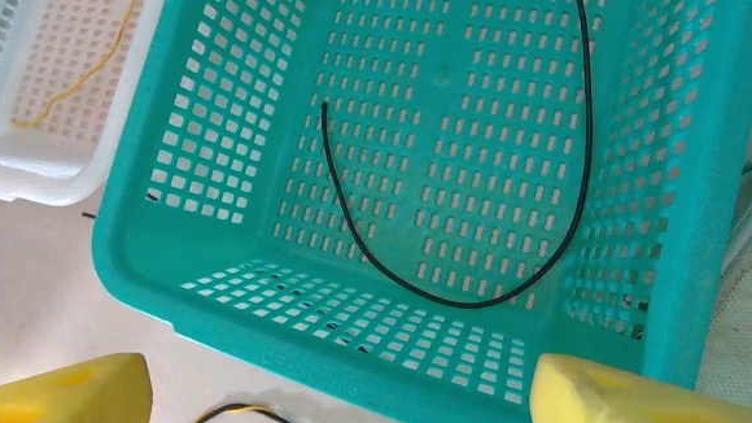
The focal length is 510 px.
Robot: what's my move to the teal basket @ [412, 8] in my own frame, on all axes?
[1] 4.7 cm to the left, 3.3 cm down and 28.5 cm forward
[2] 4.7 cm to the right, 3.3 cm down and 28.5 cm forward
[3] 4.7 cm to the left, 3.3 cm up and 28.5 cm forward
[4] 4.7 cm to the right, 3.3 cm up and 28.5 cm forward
[4]
